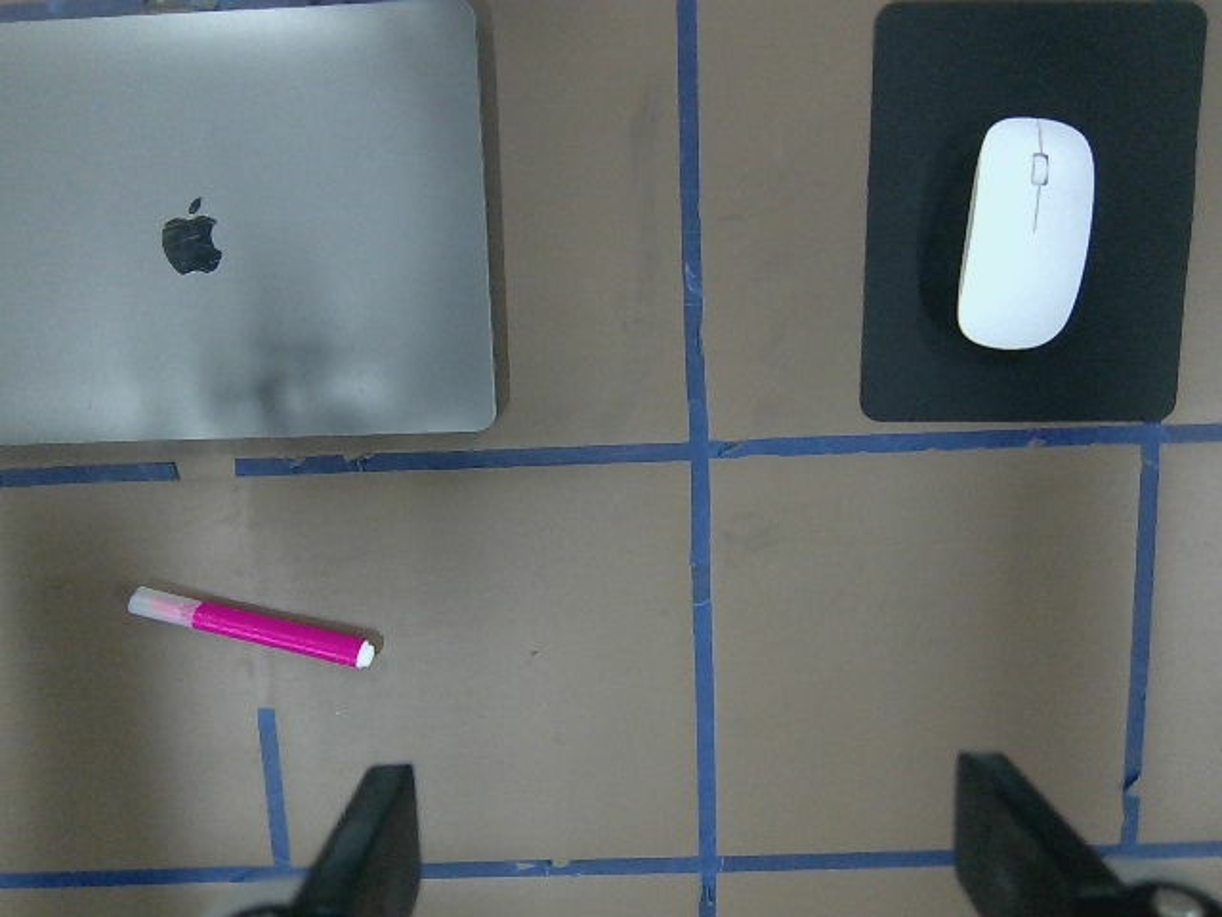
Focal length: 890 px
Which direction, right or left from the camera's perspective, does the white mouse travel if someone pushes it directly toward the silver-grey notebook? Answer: left
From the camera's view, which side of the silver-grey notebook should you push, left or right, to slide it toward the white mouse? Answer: left
